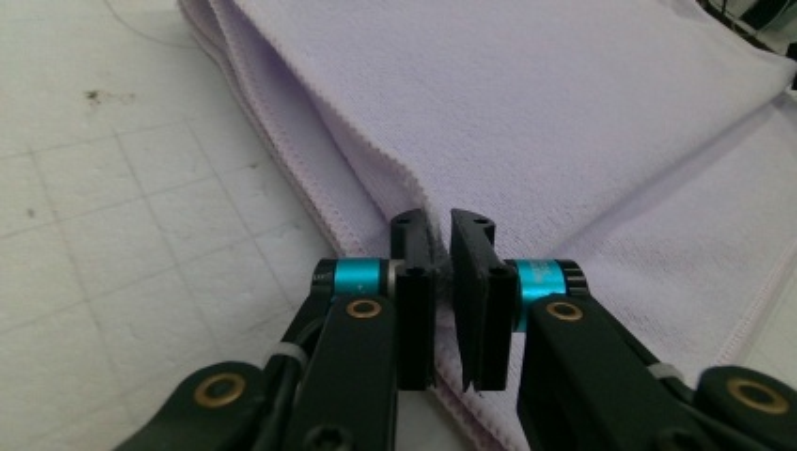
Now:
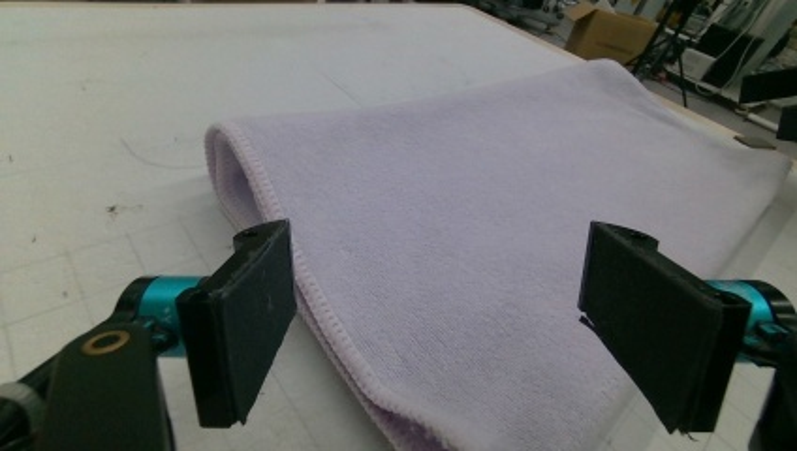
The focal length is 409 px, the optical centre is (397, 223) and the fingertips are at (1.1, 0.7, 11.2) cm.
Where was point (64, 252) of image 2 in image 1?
[27, 151]
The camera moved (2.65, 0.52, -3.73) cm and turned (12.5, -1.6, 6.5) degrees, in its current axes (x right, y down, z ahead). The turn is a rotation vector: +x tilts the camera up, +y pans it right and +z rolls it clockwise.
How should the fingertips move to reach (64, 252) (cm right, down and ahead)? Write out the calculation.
In image 1: (27, 151)
Lens distortion: small
Corrected for the turn = (27, 151) rotated by (-12.5, 1.6, -6.5) degrees = (48, 282)
Shift in y = 282 - 252 = 30 px
Pixels from centre = 282 - 223 = 59 px
Depth = (focal length * move down - pixels from centre * move ahead) / shift = (409 * 0.52 - 59 * (-3.73)) / 30 = (212.68 - (-220.07)) / 30 = 432.75 / 30 = 14.4 cm
Right of the camera ~ -11.9 cm
Down from the camera ~ 1.0 cm
From the fingertips = (right, down, depth) - fingertips = (-11.9, 1.0, 14.4) - (1.1, 0.7, 11.2) = (-13.0, 0.3, 3.2) cm
Between the fingers? no
